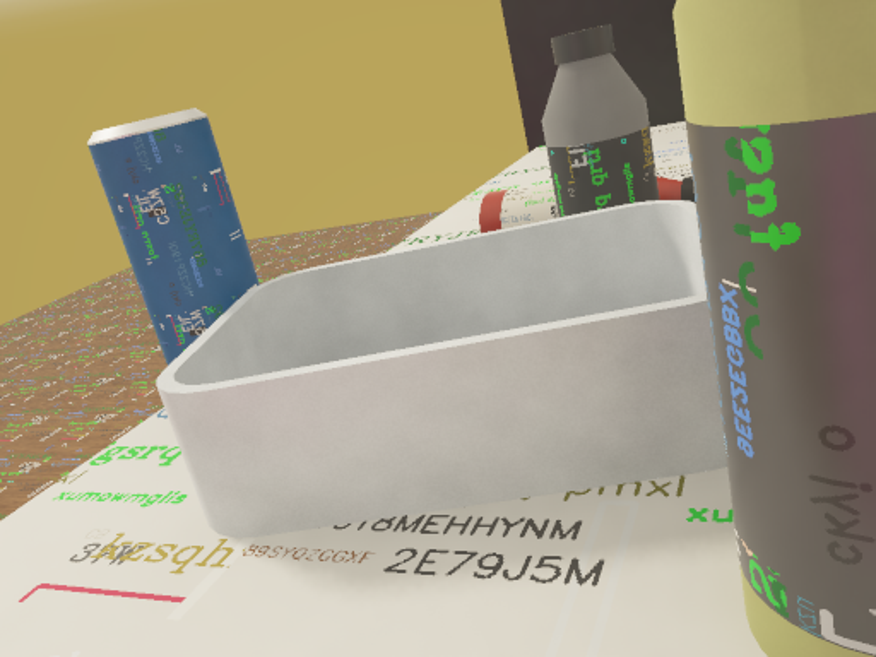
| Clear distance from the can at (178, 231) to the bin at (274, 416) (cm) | 0.9 cm |
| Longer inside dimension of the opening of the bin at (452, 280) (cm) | 18.5 cm |
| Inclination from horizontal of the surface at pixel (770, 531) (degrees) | 90 deg |
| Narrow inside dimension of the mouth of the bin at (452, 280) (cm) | 12.8 cm |
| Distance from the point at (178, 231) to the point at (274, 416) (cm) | 13.9 cm |
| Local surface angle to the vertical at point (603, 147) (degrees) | 0 deg |
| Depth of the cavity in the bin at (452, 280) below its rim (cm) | 4.7 cm |
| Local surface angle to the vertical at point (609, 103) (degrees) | 27 deg |
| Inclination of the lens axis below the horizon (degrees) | 18 deg |
